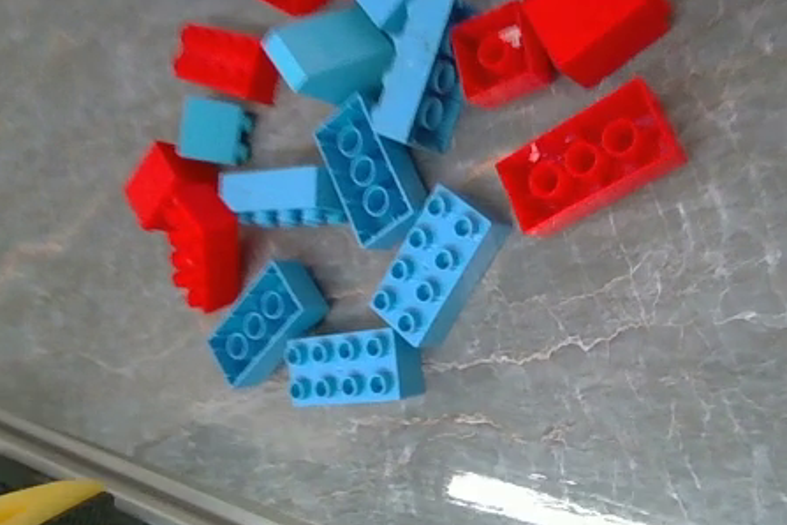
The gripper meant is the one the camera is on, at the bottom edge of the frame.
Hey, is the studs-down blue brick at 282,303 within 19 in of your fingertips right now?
Yes

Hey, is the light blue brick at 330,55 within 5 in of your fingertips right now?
No

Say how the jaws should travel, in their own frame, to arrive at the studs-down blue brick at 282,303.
3.3 in left / 3.7 in down / 8.5 in forward

